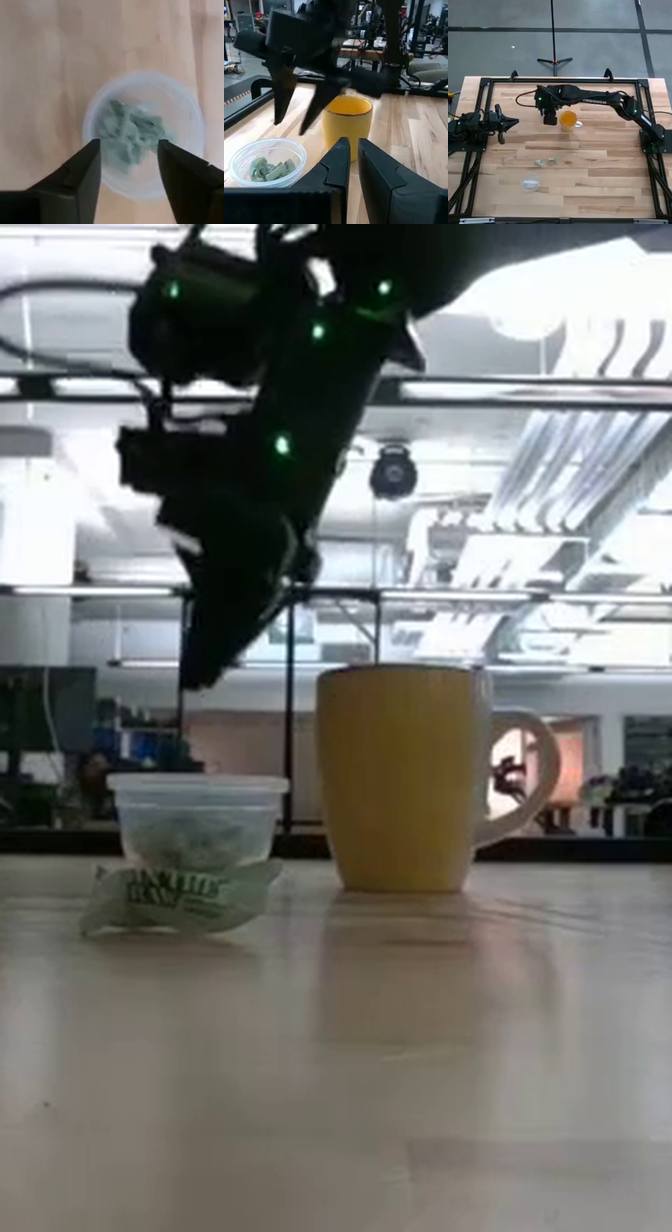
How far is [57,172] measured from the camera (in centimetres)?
7.0

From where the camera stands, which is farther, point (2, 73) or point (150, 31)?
point (150, 31)

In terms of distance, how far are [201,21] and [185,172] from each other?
238 millimetres

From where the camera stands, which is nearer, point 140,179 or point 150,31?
point 140,179

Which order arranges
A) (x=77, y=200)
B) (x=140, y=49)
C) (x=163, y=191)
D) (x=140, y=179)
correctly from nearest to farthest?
(x=77, y=200) → (x=163, y=191) → (x=140, y=179) → (x=140, y=49)

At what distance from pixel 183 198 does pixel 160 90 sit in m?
0.125

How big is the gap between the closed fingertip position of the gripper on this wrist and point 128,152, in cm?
9.0

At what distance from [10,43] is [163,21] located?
0.170 meters

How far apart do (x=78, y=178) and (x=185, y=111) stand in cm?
14.8

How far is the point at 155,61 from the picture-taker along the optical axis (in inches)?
9.14

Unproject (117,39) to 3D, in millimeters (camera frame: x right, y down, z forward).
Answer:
(7, -80, 224)

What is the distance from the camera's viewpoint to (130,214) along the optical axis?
216 mm

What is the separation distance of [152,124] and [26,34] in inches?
6.11

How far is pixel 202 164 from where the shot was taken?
76mm

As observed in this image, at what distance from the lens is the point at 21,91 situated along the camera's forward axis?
199 millimetres

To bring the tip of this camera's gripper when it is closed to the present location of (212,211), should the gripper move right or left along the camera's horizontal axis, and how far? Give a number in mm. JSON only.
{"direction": "right", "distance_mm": 18}

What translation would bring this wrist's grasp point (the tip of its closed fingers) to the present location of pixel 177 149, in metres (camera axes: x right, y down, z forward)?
(0.019, -0.002, -0.016)

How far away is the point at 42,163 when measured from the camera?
0.199 metres

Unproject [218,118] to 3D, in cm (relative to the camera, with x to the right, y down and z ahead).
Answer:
(13.1, 0.8, 24.6)

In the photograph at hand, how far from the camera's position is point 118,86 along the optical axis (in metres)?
0.175

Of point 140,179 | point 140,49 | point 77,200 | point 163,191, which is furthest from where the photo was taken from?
point 140,49

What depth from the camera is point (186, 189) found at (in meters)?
0.073

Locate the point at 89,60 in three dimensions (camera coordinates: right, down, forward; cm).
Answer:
(-2.4, -5.5, 21.5)

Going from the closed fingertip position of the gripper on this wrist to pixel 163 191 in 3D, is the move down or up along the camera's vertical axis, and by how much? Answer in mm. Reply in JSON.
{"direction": "down", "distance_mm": 51}

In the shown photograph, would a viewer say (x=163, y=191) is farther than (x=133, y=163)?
No

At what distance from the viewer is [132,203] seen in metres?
0.217

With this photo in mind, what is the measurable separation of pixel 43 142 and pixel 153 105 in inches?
4.52
